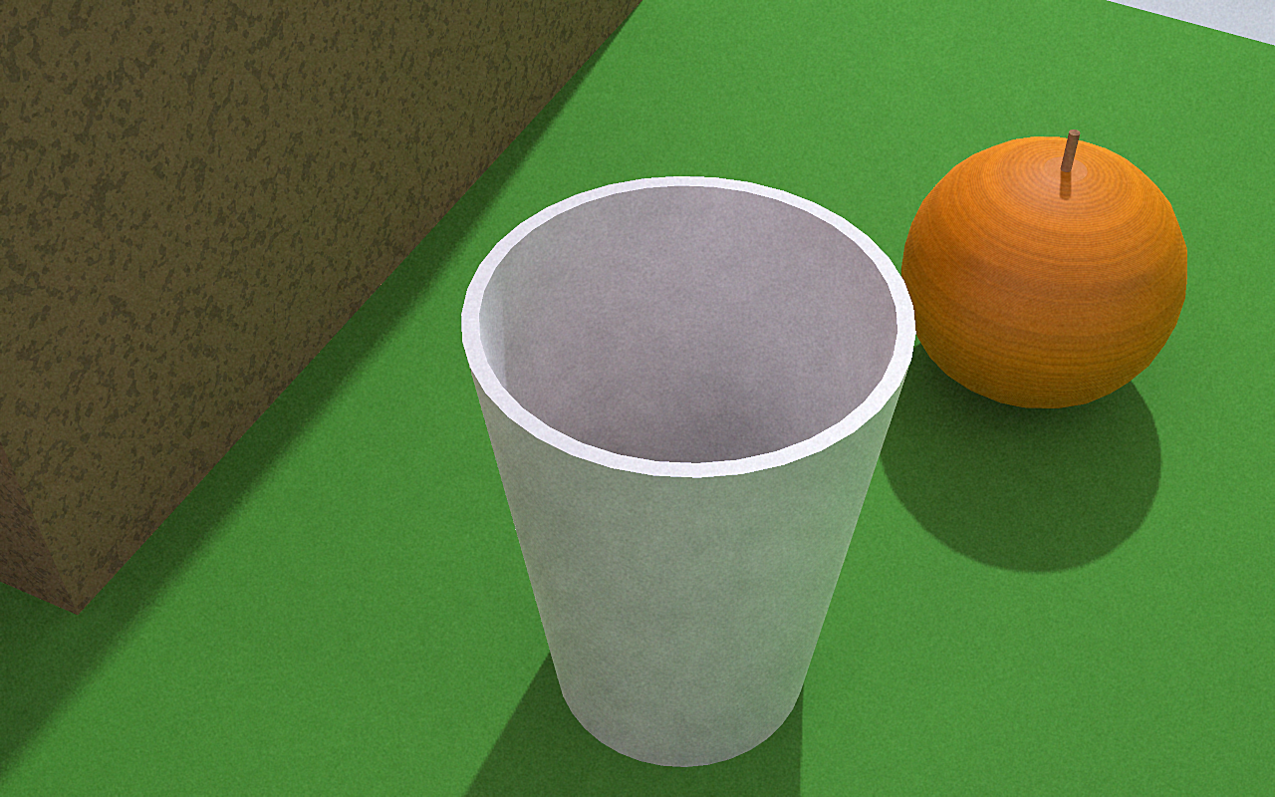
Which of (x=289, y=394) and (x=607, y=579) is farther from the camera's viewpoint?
(x=289, y=394)

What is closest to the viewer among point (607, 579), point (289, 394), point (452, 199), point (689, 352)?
point (607, 579)

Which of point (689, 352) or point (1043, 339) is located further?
point (1043, 339)

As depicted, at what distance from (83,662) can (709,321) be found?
0.16m

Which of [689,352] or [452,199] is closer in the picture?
[689,352]

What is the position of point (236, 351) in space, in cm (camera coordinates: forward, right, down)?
(35.9, -9.7, -1.1)

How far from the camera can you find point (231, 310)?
352mm

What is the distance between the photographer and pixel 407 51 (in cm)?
39.0

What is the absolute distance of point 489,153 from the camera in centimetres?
45.1

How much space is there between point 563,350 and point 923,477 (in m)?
0.11

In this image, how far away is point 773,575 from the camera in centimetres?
25.3

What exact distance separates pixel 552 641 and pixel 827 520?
71mm

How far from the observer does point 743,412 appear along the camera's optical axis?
1.009 ft

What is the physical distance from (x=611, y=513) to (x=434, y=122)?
208 millimetres

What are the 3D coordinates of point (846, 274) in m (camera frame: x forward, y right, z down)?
(0.271, 0.038, -0.023)

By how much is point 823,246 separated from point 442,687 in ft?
0.41

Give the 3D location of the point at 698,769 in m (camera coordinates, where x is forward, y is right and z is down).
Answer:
(0.304, 0.013, 0.076)

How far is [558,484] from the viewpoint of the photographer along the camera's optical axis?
0.783ft

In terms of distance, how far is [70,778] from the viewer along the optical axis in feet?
1.00

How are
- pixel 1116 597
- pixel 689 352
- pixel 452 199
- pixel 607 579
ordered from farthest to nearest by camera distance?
pixel 452 199 > pixel 1116 597 > pixel 689 352 > pixel 607 579

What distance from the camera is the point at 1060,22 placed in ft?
1.68

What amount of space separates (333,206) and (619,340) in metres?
0.12

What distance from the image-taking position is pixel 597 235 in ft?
0.92
